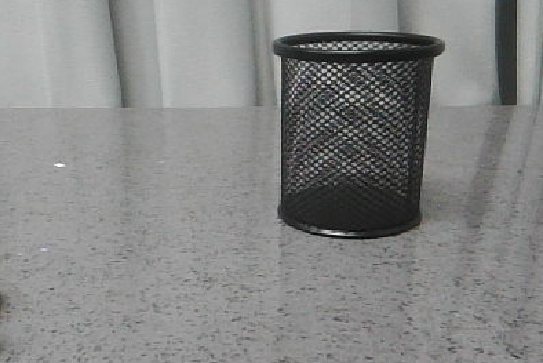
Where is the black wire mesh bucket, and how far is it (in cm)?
(353, 120), 33.4 cm
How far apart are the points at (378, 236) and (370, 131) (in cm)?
5.5
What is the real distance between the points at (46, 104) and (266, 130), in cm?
23.6
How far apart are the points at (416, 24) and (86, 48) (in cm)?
33.5
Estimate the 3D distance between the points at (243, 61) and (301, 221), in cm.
35.0
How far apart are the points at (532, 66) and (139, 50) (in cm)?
39.7
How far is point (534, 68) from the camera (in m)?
0.676
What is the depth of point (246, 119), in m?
0.688
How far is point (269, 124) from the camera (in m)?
0.747
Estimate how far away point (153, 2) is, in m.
0.668
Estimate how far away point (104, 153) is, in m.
0.691
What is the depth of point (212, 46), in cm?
65.4
